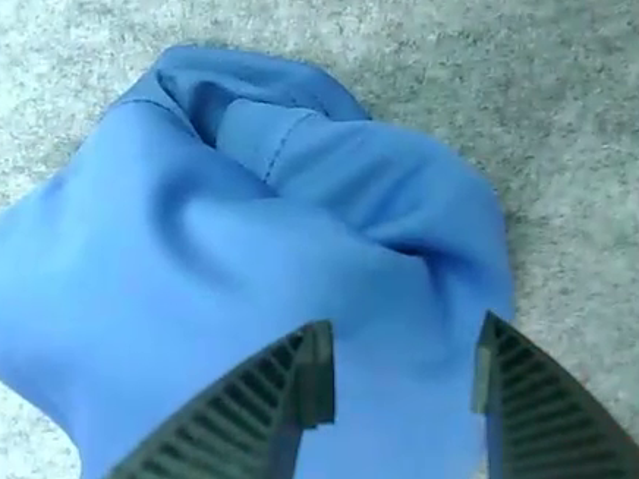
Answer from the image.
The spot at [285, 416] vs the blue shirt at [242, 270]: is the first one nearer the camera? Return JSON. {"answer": true}
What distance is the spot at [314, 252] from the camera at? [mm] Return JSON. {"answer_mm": 136}
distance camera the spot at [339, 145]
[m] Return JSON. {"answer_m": 0.163}
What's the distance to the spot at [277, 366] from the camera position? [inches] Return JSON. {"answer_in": 4.4}
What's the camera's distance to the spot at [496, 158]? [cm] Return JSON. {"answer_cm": 19.2}
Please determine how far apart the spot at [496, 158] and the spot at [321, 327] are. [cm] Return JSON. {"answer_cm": 9.4}
